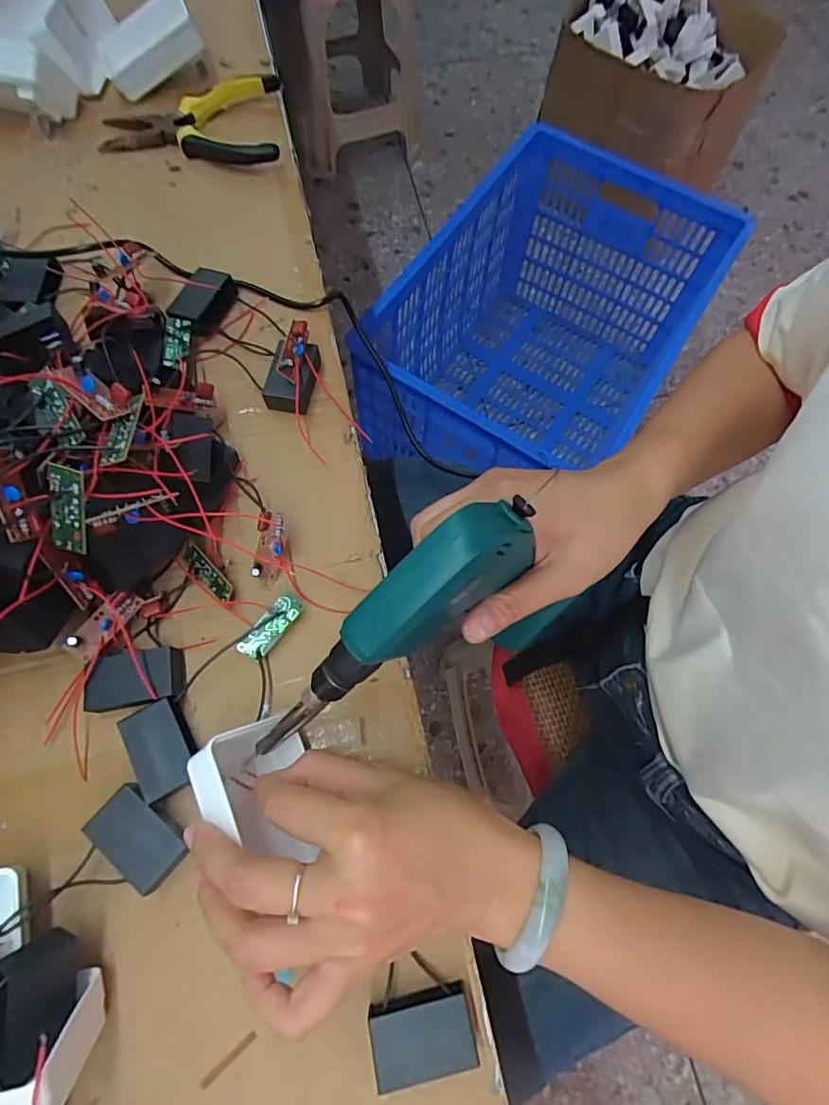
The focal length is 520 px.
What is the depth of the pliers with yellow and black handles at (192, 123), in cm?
45.4
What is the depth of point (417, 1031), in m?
0.243
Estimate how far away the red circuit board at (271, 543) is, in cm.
32.7
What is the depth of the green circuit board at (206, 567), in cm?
32.3
